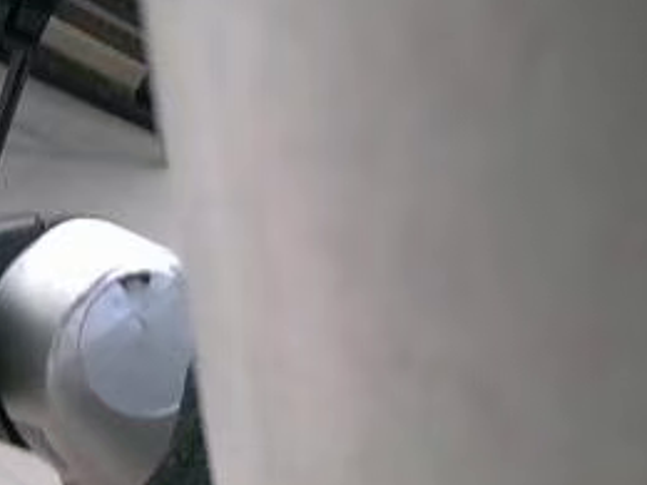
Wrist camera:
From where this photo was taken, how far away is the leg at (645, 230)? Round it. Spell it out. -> four centimetres
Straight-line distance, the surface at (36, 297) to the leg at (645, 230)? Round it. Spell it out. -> twenty-eight centimetres
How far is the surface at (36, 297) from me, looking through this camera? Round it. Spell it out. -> thirty-one centimetres
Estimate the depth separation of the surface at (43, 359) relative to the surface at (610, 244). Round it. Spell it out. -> twenty-five centimetres
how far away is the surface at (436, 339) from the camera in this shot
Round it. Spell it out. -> five centimetres
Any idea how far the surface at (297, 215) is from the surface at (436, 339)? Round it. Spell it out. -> one centimetre
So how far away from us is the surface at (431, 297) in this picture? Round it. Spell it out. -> five centimetres
